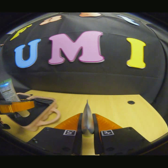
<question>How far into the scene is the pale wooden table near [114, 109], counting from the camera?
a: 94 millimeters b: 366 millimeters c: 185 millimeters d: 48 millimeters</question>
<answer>b</answer>
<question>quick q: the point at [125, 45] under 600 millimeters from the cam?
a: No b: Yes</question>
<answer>b</answer>
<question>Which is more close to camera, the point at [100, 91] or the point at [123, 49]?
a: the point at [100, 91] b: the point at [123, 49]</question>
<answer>b</answer>
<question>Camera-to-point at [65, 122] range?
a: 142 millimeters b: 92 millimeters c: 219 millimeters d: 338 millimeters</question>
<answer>b</answer>
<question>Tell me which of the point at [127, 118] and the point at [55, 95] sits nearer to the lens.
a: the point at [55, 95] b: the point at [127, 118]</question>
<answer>b</answer>
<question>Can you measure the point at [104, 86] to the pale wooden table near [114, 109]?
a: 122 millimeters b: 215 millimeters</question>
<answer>b</answer>
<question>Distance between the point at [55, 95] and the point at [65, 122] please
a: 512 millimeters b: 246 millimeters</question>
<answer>a</answer>
